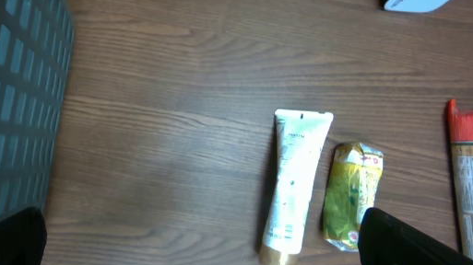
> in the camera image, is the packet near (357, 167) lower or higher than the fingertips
higher
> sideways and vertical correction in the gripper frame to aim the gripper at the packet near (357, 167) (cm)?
20.9cm right; 15.7cm down
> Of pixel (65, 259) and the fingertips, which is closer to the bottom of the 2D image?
pixel (65, 259)
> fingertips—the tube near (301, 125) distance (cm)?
33.7cm
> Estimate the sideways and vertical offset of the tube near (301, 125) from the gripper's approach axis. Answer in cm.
13.9cm right; 11.3cm down
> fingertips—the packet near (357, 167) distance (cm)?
36.4cm
